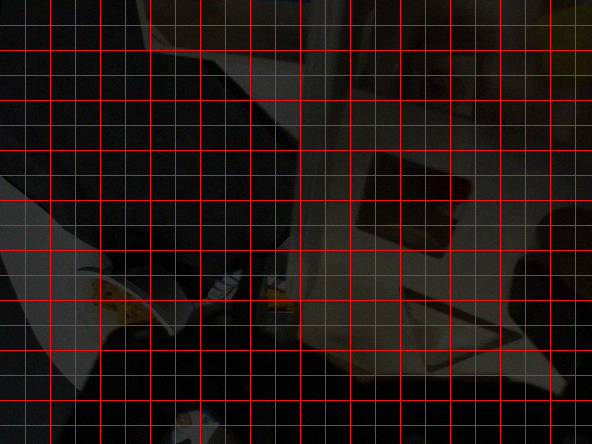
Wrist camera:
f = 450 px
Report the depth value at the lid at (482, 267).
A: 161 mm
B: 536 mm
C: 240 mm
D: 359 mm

A

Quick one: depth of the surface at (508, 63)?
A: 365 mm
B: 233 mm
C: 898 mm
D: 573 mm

B

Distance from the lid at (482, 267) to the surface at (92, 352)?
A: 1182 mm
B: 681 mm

B

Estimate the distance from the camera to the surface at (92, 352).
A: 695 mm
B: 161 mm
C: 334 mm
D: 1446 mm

A

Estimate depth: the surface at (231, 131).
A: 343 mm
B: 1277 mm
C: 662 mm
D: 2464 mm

A

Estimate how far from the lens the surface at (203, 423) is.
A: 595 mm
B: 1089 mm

A

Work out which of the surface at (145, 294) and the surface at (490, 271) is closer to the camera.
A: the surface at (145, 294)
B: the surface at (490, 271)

B

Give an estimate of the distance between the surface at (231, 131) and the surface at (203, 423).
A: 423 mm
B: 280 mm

A

